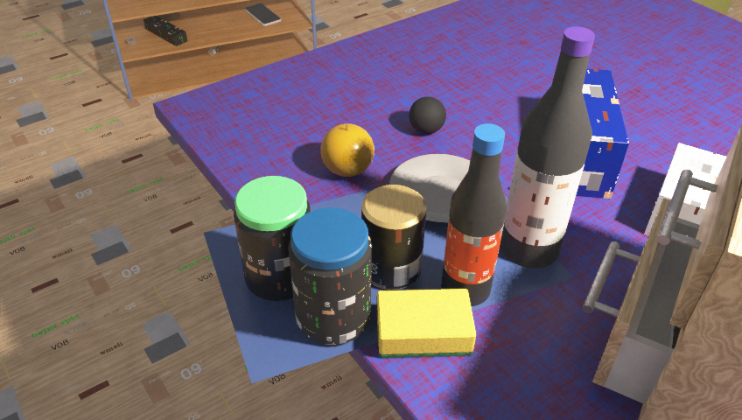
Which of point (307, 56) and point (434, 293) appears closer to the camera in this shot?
point (434, 293)

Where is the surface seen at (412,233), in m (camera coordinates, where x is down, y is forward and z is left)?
(0.026, 0.769, -0.046)

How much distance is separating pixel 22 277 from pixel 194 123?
0.918 metres

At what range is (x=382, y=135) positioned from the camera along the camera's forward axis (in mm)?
1059

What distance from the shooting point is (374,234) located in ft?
2.529

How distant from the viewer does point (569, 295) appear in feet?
2.711

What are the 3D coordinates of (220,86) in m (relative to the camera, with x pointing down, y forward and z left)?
(-0.208, 1.156, 0.254)

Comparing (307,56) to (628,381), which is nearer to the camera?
(628,381)

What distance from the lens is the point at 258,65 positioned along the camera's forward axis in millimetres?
2444

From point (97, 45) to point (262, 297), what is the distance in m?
2.083

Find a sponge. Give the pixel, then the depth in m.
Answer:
[424,323], 0.747 m

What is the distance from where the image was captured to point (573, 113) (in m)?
0.719

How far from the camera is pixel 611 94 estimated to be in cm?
97.1

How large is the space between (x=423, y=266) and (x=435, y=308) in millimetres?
104

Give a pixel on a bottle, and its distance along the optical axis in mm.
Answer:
(549, 160), 744 mm

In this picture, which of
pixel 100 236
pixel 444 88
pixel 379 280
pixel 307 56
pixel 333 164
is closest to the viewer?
pixel 379 280

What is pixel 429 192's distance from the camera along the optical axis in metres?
0.954

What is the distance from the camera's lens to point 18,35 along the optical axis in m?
2.601

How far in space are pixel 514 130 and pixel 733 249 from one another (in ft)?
1.897
